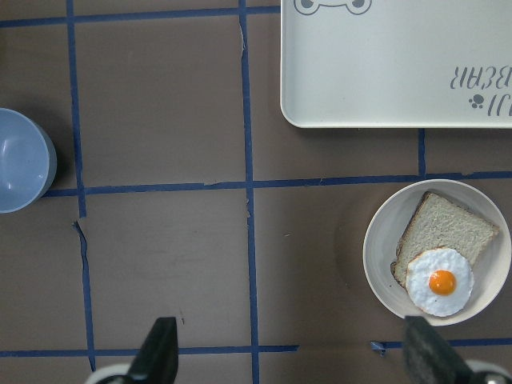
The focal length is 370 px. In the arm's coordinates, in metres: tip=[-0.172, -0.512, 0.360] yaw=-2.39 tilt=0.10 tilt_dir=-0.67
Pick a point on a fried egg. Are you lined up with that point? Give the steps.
Fried egg: at (440, 280)
Going straight down, the gripper lands at: (273, 230)
Gap right in the picture ≈ 0.217 m
Gap up in the picture ≈ -0.066 m
Picture right, in the arm's axes = (cos(yaw), sin(yaw)) = (cos(-2.39), sin(-2.39)) = (-0.731, -0.683)
Picture up, in the arm's axes = (-sin(yaw), cos(yaw)) = (0.683, -0.731)
Move = gap right * picture right + gap up * picture up = 0.217 * (-0.731, -0.683) + (-0.066) * (0.683, -0.731) = (-0.204, -0.100) m
Target = tip + move = (-0.172, -0.512) + (-0.204, -0.100) = (-0.376, -0.612) m
Length of the move = sqrt((-0.204)^2 + (-0.100)^2) = 0.227 m
Lined up (within 0.02 m)? 0.227 >= 0.02, so no
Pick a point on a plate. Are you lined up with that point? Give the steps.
Plate: at (386, 227)
Going straight down, the gripper lands at: (273, 230)
Gap right in the picture ≈ 0.156 m
Gap up in the picture ≈ 0.002 m
Picture right, in the arm's axes = (cos(yaw), sin(yaw)) = (cos(-2.39), sin(-2.39)) = (-0.731, -0.683)
Picture up, in the arm's axes = (-sin(yaw), cos(yaw)) = (0.683, -0.731)
Move = gap right * picture right + gap up * picture up = 0.156 * (-0.731, -0.683) + 0.002 * (0.683, -0.731) = (-0.113, -0.108) m
Target = tip + move = (-0.172, -0.512) + (-0.113, -0.108) = (-0.285, -0.620) m
Length of the move = sqrt((-0.113)^2 + (-0.108)^2) = 0.156 m
Lined up (within 0.02 m)? 0.156 >= 0.02, so no
